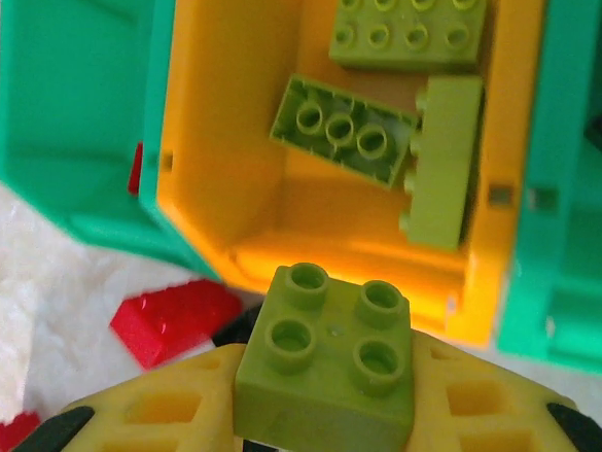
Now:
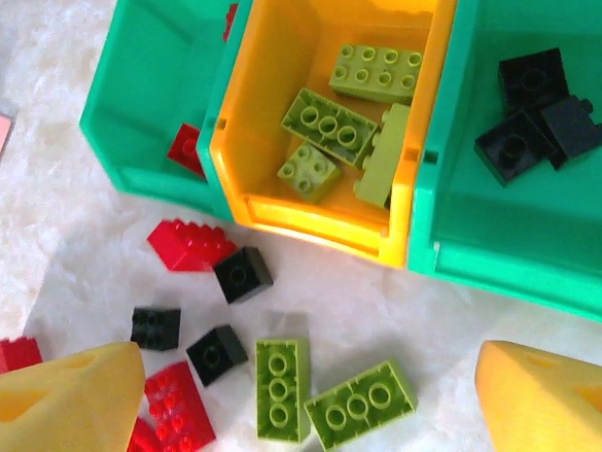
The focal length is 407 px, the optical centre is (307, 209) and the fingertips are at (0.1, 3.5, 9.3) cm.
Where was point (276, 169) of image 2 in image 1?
[275, 195]
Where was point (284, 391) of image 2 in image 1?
out of view
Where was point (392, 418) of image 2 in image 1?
out of view
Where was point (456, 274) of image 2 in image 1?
[586, 360]
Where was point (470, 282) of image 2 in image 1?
out of view
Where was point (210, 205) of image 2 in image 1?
[190, 261]
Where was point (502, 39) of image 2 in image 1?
out of view
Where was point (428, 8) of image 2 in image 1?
out of view
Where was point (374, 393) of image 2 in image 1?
out of view
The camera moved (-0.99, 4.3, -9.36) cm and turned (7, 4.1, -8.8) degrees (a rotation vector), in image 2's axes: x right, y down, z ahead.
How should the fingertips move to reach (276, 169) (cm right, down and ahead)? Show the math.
Same point in image 1: (275, 195)
Lens distortion: small
Without the rotation = (275, 195) rotated by (-7, -4.1, 8.8) degrees = (244, 238)
Shift in y = 238 - 169 = 69 px
Pixels from centre = 238 - 209 = 29 px
Depth = (focal length × move down - pixels from centre × move ahead) / shift = (407 × 4.3 - 29 × (-9.36)) / 69 = (1750.1 - (-271.44)) / 69 = 2021.54 / 69 = 29.3 cm
Right of the camera = (x - centre x) × depth / focal length = (276 - 307) × 29.3 / 407 = -2.2 cm
Down from the camera = (y - centre y) × depth / focal length = (169 - 209) × 29.3 / 407 = -2.9 cm
From the fingertips = (right, down, depth) - fingertips = (-2.2, -2.9, 29.3) - (0.1, 3.5, 9.3) = (-2.3, -6.4, 20.0) cm
Between the fingers? no
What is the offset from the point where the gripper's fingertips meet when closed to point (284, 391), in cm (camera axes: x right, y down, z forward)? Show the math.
Same point in image 1: out of view, so can't triangulate
Estimated depth ≈ 27.3 cm
Right of the camera ≈ -1.6 cm
Down from the camera ≈ 12.4 cm
From the fingertips = (right, down, depth) - fingertips = (-1.6, 12.4, 27.3) - (0.1, 3.5, 9.3) = (-1.7, 8.9, 18.0) cm
Between the fingers? no
